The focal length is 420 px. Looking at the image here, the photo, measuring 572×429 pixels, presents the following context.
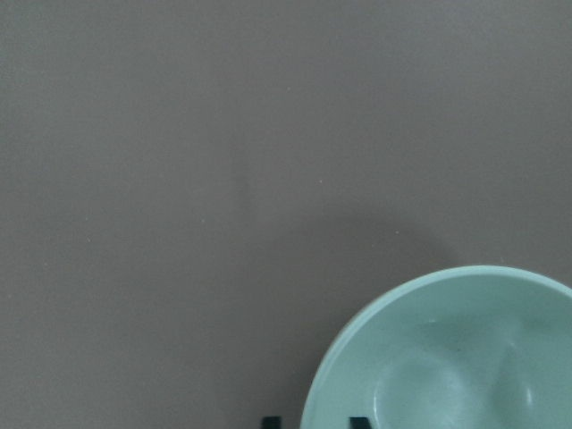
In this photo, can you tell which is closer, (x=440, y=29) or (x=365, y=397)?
(x=365, y=397)

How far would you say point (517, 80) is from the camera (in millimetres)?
216

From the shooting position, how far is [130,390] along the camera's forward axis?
196 mm

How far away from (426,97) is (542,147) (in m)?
0.065

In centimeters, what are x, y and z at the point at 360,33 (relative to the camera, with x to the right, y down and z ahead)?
(3.8, -9.4, 21.4)

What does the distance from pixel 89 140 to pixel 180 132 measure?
44mm

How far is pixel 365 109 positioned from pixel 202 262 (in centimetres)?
11.2

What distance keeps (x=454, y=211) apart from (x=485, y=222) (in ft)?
0.055

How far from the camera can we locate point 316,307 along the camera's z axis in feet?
0.666

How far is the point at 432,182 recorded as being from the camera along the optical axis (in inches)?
8.26

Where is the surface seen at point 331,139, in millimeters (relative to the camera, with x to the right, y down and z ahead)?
(22, -39, 209)

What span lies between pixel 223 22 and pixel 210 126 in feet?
0.177

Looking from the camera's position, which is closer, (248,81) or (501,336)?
(501,336)

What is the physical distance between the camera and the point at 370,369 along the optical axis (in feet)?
0.621

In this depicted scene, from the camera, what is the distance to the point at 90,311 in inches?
7.80

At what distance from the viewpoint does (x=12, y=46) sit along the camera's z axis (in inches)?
8.09

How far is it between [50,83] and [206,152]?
84 millimetres

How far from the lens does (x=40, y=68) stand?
0.674 ft

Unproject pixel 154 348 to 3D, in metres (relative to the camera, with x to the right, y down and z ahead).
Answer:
(-0.063, 0.063, 0.198)

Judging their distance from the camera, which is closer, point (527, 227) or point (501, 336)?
point (501, 336)

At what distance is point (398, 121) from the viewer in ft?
0.693
